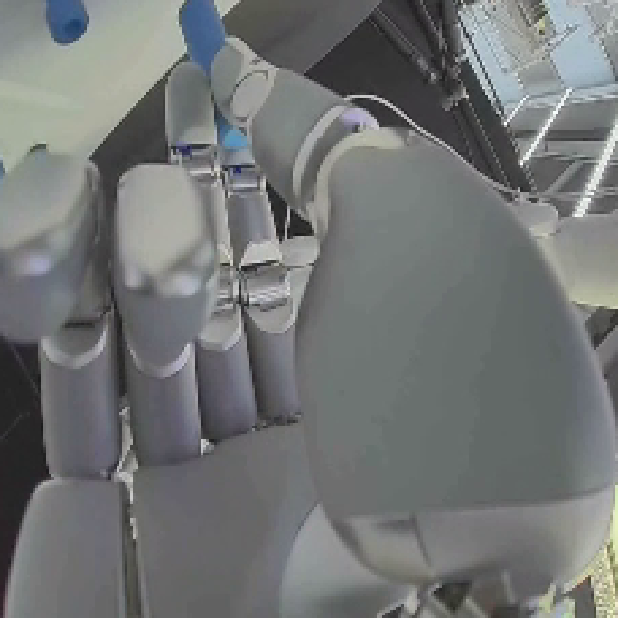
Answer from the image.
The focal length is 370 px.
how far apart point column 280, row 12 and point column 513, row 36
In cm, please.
316.3 centimetres
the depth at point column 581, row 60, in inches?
114.5 inches
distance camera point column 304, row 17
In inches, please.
13.0 inches
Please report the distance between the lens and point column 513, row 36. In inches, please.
94.2 inches
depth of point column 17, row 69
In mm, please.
104 millimetres
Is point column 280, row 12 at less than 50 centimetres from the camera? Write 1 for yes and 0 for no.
1
